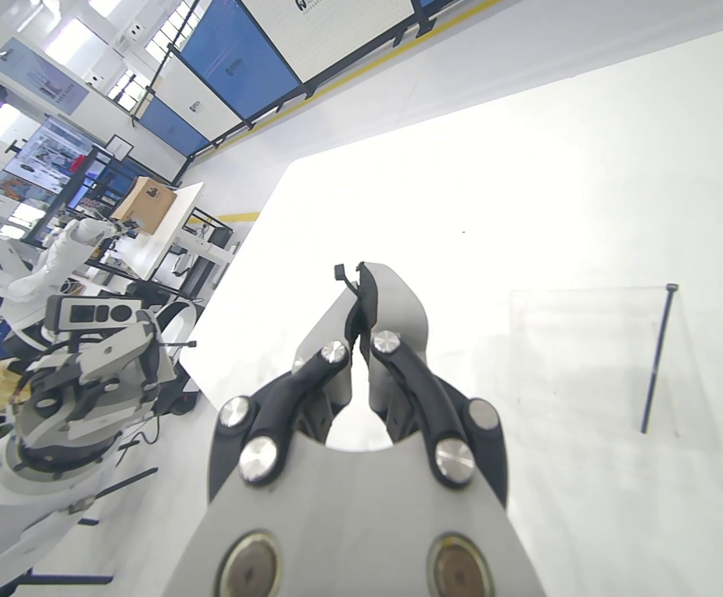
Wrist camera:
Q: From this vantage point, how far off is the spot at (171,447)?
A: 1.62 m.
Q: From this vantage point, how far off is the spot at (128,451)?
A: 1.89 m.
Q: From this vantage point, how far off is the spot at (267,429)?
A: 0.06 m.
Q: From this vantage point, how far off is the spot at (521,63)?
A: 1.28 m.
